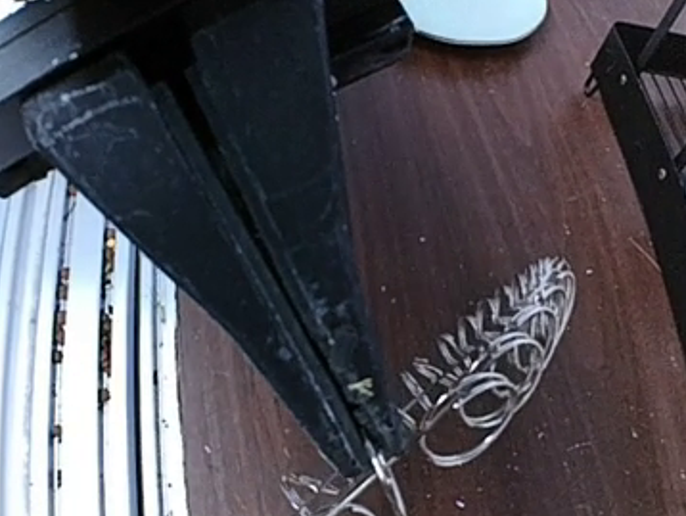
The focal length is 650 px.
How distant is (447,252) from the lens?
438 millimetres

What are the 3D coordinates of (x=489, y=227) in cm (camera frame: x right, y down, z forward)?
(10.4, -2.2, 45.3)

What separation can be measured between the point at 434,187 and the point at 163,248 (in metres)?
0.39

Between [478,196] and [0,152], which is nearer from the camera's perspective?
[0,152]

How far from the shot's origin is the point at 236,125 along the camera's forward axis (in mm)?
89

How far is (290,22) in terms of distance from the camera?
87 millimetres

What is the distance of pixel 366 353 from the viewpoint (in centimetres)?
9.9

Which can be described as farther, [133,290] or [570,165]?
[570,165]

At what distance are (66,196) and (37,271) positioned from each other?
60 millimetres

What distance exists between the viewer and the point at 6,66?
0.09 meters

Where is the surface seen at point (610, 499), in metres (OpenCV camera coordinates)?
(0.167, 0.151, 0.366)

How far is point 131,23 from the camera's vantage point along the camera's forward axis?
8.6 centimetres

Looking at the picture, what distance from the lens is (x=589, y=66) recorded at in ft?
1.76

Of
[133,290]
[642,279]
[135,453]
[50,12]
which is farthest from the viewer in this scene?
[642,279]

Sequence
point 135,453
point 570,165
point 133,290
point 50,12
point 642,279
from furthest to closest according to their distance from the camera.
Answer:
point 570,165, point 642,279, point 133,290, point 135,453, point 50,12

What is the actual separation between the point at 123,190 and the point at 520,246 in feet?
1.29

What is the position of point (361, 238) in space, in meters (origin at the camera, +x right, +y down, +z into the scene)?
(0.012, -0.013, 0.434)

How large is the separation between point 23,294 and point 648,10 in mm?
669

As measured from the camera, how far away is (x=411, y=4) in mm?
549

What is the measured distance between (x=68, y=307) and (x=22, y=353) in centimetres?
4.1

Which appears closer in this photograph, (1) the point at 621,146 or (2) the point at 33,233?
(2) the point at 33,233

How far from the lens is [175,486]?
33.8 centimetres

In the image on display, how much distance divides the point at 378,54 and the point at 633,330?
14.25 inches
